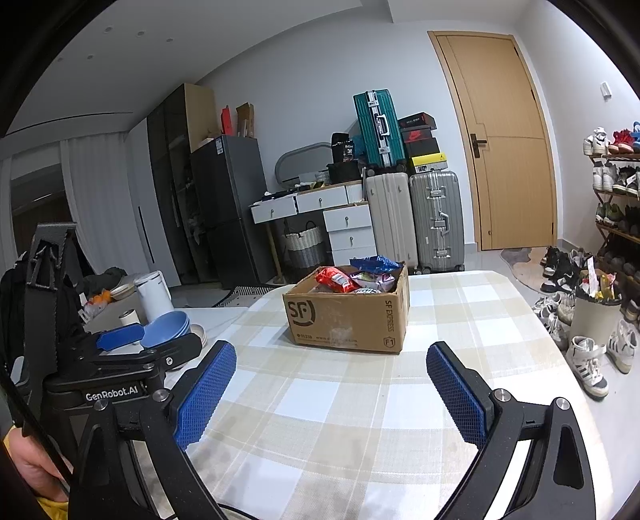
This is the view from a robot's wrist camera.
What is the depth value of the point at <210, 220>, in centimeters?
230.4 cm
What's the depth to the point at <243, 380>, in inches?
15.5 in
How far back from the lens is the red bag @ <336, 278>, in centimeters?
45.0 cm
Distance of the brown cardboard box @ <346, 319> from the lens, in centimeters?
40.2 cm
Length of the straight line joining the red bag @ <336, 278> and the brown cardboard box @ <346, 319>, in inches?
3.3 in
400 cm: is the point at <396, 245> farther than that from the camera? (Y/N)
N
